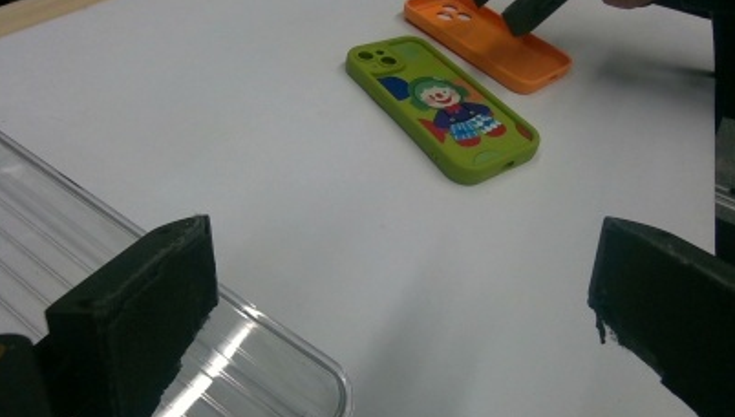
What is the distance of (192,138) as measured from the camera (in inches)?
9.82

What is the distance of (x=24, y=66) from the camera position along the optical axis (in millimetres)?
278

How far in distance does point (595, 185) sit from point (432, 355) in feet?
0.546

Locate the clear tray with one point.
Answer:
[35,233]

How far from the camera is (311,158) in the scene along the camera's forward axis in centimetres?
24.7

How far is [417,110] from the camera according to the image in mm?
270

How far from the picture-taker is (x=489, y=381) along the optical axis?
17.4 centimetres

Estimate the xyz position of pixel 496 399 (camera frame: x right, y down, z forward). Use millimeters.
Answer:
(55, 82, 169)

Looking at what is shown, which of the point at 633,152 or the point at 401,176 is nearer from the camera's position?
the point at 401,176

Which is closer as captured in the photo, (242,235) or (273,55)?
(242,235)

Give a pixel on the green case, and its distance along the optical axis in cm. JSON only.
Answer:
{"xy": [443, 110], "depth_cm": 27.3}

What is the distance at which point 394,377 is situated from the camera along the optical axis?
17.1 centimetres

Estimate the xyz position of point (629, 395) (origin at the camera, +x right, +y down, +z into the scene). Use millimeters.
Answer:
(117, 84, 176)

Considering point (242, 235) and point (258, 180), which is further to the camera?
point (258, 180)

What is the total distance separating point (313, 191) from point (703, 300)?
18.9 cm

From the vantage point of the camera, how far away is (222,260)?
197mm

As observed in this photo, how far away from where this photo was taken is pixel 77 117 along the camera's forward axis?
251 millimetres

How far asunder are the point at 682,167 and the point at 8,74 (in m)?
0.477

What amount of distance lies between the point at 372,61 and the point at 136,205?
0.628ft
